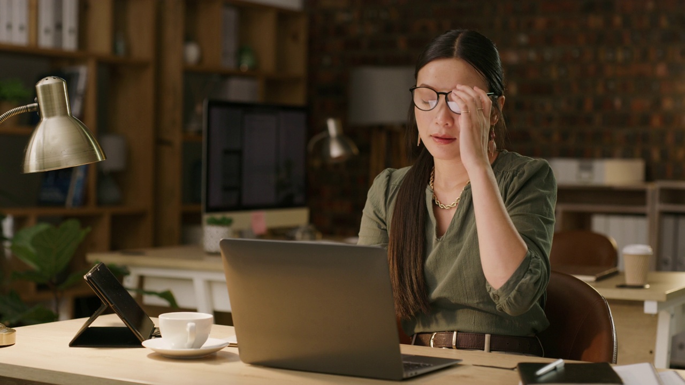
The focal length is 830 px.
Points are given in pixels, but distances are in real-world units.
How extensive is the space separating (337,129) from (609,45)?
1.91 meters

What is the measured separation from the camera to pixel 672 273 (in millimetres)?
2877

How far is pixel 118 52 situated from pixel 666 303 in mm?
2928

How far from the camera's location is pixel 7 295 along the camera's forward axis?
2975 millimetres

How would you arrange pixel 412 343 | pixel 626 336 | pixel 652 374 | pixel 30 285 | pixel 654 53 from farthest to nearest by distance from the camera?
pixel 654 53 > pixel 30 285 > pixel 626 336 > pixel 412 343 > pixel 652 374

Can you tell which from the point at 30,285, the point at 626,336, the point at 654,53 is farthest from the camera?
the point at 654,53

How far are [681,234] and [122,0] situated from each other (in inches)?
124

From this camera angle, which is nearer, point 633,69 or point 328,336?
point 328,336

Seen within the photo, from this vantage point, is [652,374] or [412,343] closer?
[652,374]

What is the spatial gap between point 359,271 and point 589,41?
3983 mm

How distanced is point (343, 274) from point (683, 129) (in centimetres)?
391

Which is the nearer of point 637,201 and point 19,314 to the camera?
point 19,314

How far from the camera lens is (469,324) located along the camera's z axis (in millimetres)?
1581

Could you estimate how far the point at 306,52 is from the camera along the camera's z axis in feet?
17.1

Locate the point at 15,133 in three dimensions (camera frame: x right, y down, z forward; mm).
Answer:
(-1476, -267, 3742)

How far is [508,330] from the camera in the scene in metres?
1.57

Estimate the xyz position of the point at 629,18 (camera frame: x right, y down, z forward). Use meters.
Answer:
(1.61, -0.98, 4.66)

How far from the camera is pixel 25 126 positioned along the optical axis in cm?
379

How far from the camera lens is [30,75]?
411 cm

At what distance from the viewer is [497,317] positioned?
157 cm

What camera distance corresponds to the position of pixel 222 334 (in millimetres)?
1578

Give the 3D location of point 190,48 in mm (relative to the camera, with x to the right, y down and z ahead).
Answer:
(-831, -790, 4539)

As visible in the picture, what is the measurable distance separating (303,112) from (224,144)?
56 cm
